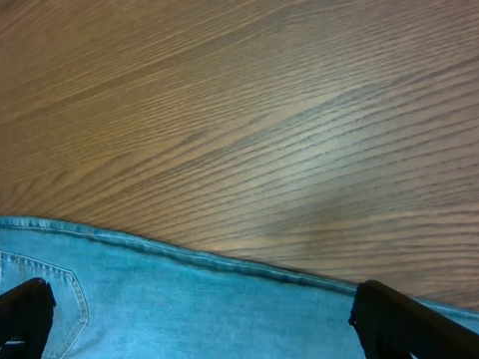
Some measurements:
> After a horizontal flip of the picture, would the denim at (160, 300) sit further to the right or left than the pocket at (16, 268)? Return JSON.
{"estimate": "left"}
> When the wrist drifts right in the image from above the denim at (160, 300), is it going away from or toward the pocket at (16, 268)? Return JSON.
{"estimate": "away from"}
